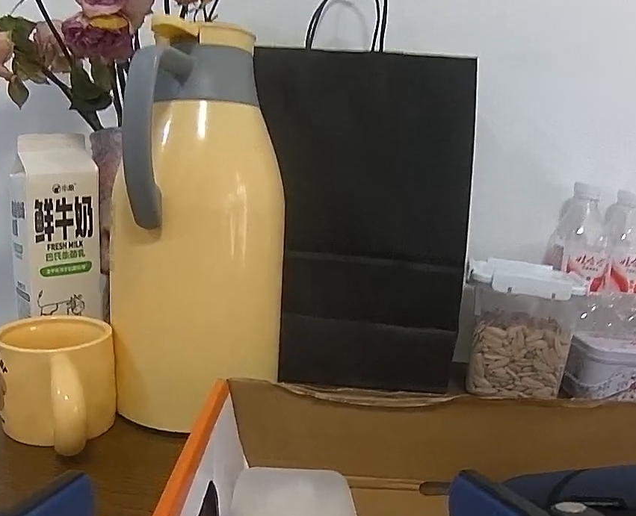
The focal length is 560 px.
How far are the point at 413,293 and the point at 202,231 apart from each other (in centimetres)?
22.8

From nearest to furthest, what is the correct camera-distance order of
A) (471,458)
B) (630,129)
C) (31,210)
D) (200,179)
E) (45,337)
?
(471,458) → (200,179) → (45,337) → (31,210) → (630,129)

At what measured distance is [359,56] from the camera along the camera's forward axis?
514 millimetres

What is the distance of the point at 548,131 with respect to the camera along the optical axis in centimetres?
61.5

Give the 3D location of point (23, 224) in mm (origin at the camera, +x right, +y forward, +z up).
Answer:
(-266, 460, 38)

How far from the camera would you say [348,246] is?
0.531 metres

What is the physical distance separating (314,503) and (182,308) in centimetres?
18.8

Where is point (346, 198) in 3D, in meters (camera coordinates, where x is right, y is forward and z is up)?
(0.027, 0.528, 0.057)

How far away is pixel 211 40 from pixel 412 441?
318 mm

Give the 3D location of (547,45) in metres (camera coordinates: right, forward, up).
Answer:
(0.276, 0.600, 0.263)

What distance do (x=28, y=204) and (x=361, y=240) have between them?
0.309m

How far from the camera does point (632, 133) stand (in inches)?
23.96

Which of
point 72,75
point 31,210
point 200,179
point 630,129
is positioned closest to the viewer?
point 200,179

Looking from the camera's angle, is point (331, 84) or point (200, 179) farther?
point (331, 84)

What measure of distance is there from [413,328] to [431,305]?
1.12 inches

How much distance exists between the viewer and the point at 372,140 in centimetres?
52.0

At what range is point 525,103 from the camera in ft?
2.007

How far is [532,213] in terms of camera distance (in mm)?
629

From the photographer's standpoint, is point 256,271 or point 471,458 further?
point 256,271

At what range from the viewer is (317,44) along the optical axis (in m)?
0.609

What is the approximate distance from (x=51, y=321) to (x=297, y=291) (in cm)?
23.1

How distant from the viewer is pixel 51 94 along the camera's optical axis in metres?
0.629
